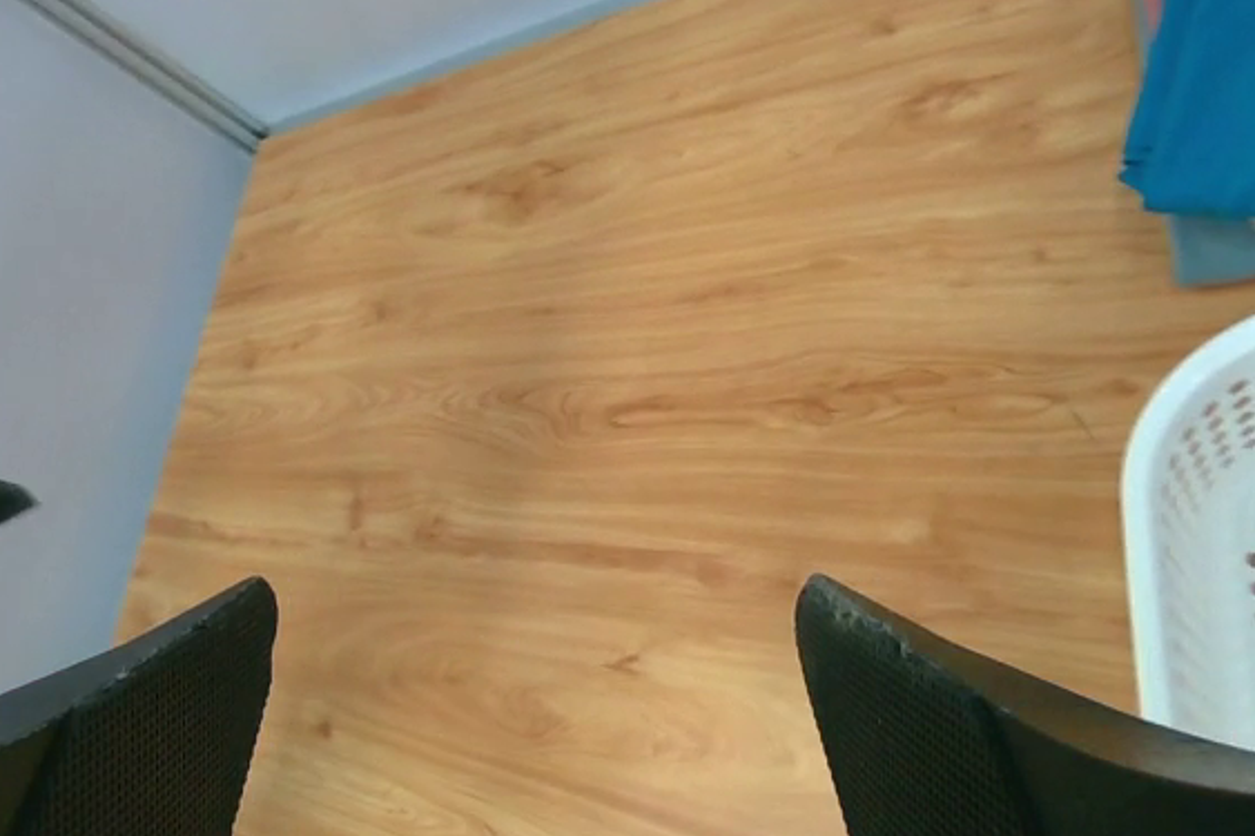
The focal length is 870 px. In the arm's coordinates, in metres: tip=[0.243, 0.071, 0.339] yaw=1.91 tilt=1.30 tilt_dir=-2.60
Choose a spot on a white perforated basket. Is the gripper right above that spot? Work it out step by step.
White perforated basket: pixel (1195, 462)
Going straight down, the gripper lands at: (957, 724)
Offset right in the picture ~ 0.113 m
Offset up in the picture ~ 0.088 m
Picture right, in the arm's axes = (cos(yaw), sin(yaw)) = (cos(1.91), sin(1.91)) = (-0.333, 0.943)
Picture up, in the arm's axes = (-sin(yaw), cos(yaw)) = (-0.943, -0.333)
Move = offset right * picture right + offset up * picture up = 0.113 * (-0.333, 0.943) + 0.088 * (-0.943, -0.333) = (-0.121, 0.077) m
Target = tip + move = (0.243, 0.071) + (-0.121, 0.077) = (0.122, 0.148) m
Distance to move = sqrt((-0.121)**2 + 0.077**2) = 0.143 m
Lined up (within 0.02 m)? 0.143 >= 0.02, so no
